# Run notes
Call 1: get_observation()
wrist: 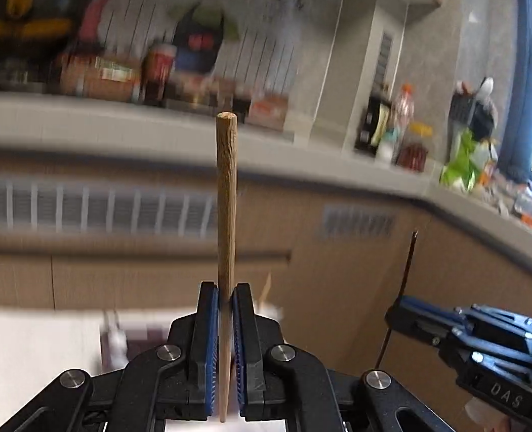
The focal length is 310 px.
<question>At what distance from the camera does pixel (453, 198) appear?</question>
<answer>70.3 cm</answer>
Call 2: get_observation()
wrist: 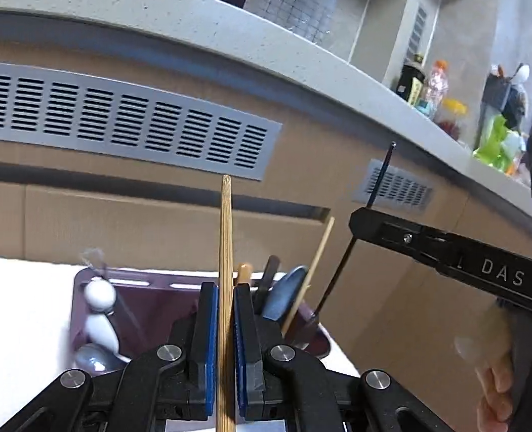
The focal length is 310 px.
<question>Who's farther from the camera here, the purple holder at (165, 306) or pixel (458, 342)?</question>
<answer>pixel (458, 342)</answer>
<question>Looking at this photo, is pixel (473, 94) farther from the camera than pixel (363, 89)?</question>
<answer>yep</answer>
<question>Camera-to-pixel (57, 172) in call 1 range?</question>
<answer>34.0 cm</answer>
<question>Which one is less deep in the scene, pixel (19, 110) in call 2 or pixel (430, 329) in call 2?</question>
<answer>pixel (19, 110) in call 2</answer>
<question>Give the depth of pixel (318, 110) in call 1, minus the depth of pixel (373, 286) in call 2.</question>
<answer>46.1 cm</answer>
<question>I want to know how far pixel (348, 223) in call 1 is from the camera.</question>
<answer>68.0 cm</answer>
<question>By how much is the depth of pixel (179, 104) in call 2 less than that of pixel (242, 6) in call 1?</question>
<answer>57.1 cm</answer>
